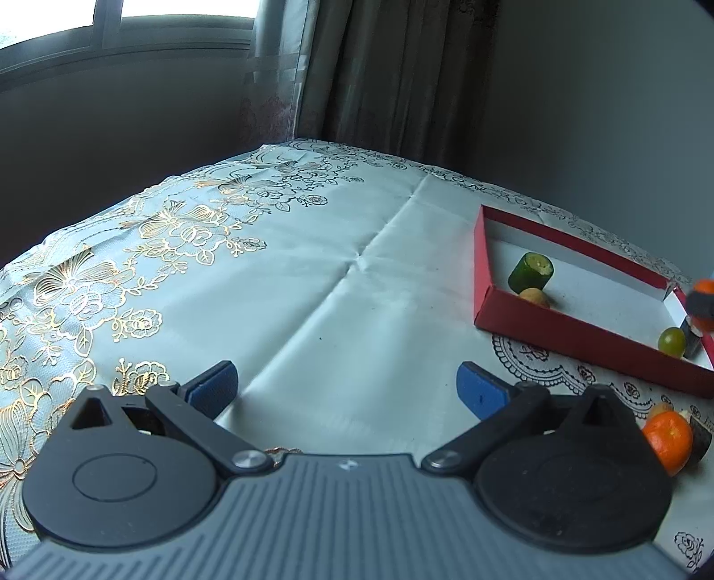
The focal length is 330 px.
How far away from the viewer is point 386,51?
2.232 feet

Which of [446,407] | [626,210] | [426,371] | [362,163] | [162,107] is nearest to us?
[446,407]

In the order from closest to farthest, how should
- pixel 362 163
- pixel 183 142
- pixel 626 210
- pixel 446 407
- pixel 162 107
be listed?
1. pixel 446 407
2. pixel 362 163
3. pixel 162 107
4. pixel 183 142
5. pixel 626 210

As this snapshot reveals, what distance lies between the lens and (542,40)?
0.827 meters

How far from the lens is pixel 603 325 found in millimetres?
244

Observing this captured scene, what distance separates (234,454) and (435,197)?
0.428 m

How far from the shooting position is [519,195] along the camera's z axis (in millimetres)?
555

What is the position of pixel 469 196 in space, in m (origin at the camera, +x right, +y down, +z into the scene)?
(0.183, -0.131, 0.468)

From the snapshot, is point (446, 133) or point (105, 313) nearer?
point (105, 313)

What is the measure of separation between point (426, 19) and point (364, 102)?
1.152 feet

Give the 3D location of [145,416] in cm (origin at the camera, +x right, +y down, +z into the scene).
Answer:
(-6.1, 4.0, 8.1)

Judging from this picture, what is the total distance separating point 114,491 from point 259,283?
7.48 inches

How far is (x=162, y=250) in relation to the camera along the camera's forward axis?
24.2 cm

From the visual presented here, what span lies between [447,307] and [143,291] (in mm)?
217

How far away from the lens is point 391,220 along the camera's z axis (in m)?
0.350

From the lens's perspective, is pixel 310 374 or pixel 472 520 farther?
pixel 310 374

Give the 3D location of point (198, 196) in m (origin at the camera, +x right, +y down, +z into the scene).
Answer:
(-0.169, -0.099, 0.340)

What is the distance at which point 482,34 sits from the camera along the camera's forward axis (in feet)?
3.069

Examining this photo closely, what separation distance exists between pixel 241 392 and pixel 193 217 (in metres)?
0.211

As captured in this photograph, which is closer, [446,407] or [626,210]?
[446,407]

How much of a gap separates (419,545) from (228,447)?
46 millimetres

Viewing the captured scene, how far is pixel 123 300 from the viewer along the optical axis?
0.612 ft

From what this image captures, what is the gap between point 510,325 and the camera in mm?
210
